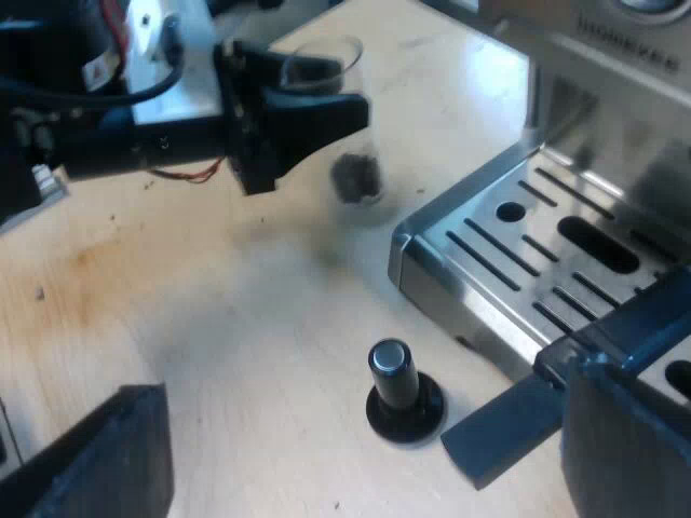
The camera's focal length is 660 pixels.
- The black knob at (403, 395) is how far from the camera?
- ~38.5 cm
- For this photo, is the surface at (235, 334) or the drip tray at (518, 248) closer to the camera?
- the drip tray at (518, 248)
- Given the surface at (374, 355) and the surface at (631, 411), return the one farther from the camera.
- the surface at (374, 355)
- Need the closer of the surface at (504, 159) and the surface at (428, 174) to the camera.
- the surface at (504, 159)
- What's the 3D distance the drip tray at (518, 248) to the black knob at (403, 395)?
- ~11.7 cm
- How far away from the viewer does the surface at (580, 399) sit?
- ~10.4 cm
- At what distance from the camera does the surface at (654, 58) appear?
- ~20.0 cm
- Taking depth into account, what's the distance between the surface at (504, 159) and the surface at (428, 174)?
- ~9.4 cm
